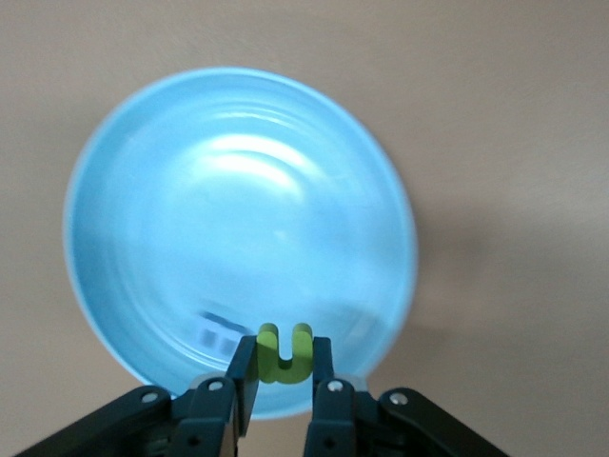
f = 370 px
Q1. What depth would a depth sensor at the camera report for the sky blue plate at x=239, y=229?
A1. Its depth is about 0.224 metres.

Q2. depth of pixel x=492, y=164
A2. The camera is 0.202 metres from pixel x=492, y=164.

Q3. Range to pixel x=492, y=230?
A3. It's roughly 0.208 metres from the lens.

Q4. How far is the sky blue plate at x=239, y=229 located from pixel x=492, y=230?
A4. Around 0.147 metres, point to point.

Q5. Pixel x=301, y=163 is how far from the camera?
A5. About 0.211 metres from the camera.

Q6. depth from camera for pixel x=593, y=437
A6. 0.219 metres or so.

